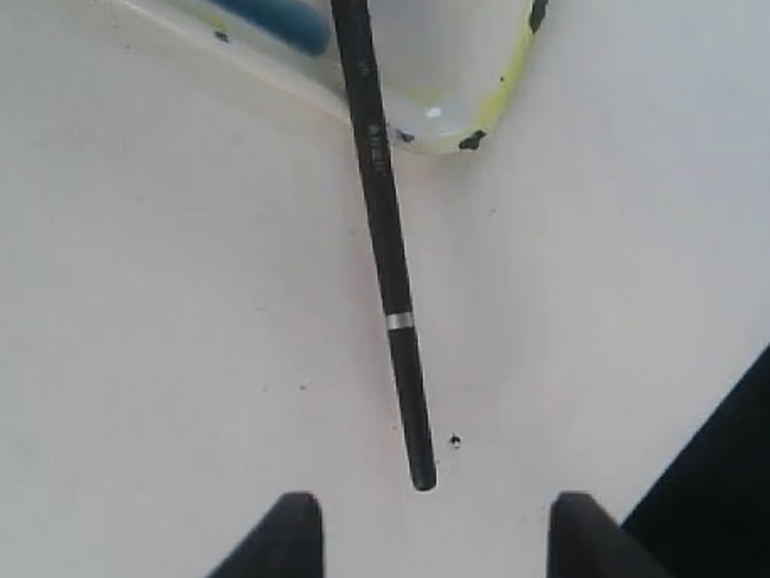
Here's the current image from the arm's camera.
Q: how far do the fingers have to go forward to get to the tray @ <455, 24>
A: about 0.208 m
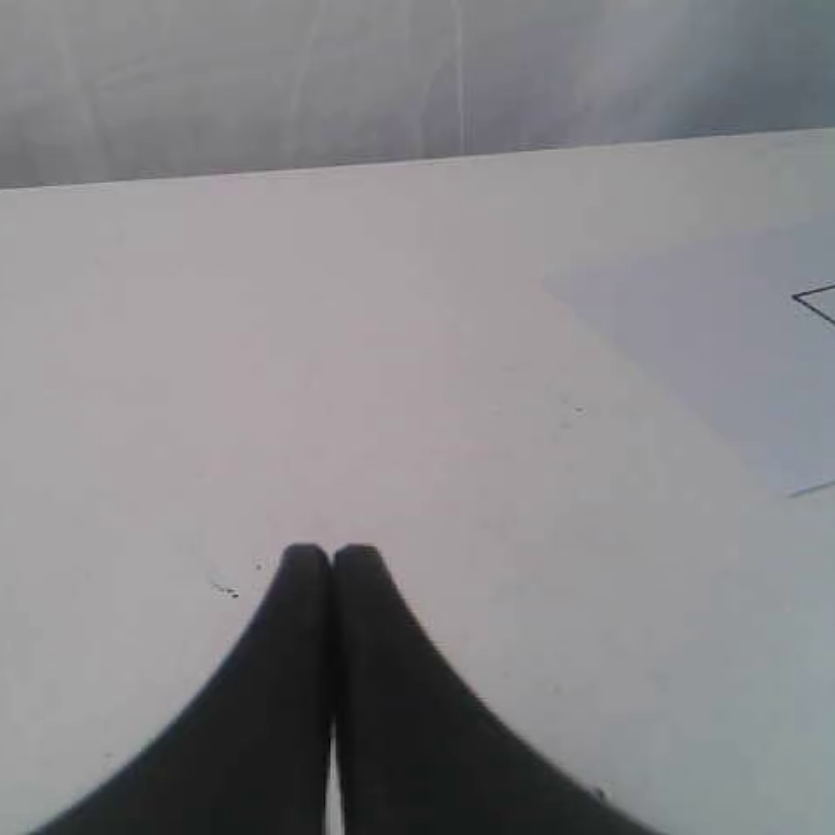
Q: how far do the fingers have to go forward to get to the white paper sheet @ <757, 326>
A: about 0.333 m
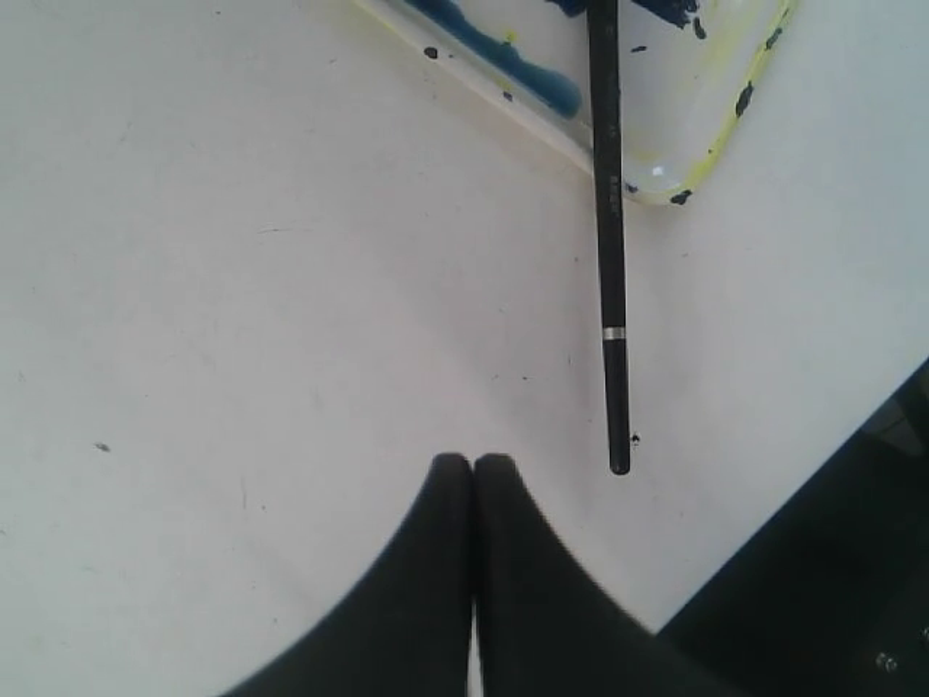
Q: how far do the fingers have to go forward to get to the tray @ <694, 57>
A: about 0.235 m
